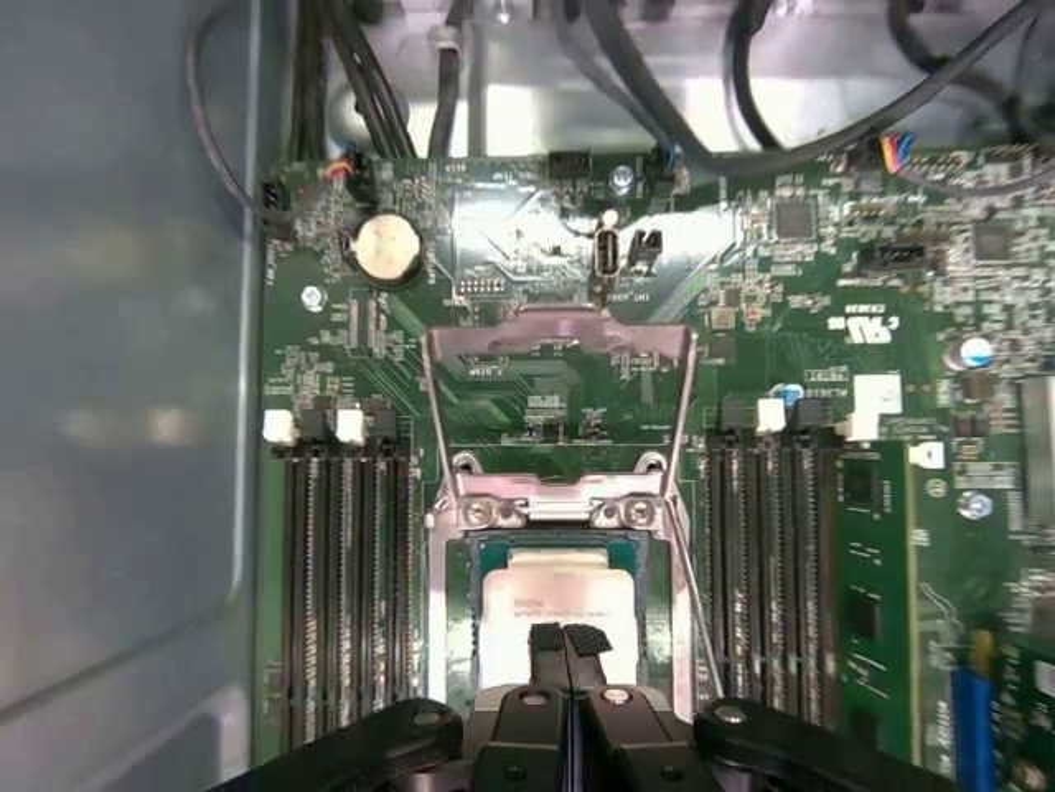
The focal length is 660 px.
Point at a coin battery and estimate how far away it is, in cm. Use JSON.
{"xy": [388, 248], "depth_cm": 19.5}
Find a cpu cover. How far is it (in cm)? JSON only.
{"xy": [561, 334], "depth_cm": 19.6}
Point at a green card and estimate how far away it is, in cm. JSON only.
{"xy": [866, 611], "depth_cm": 16.8}
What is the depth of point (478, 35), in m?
0.220
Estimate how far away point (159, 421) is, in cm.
15.3
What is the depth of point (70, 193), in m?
0.124
